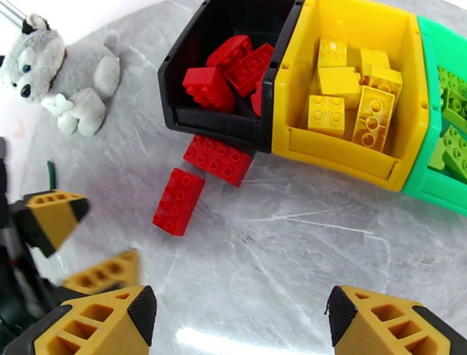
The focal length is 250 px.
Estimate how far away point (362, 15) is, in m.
0.186
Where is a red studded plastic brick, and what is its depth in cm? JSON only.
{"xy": [184, 187], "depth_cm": 24.3}
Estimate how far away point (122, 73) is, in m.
0.357
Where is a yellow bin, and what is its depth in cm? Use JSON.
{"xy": [370, 25], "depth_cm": 19.4}
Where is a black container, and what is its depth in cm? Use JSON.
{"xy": [268, 21], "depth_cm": 25.7}
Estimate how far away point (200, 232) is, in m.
0.247
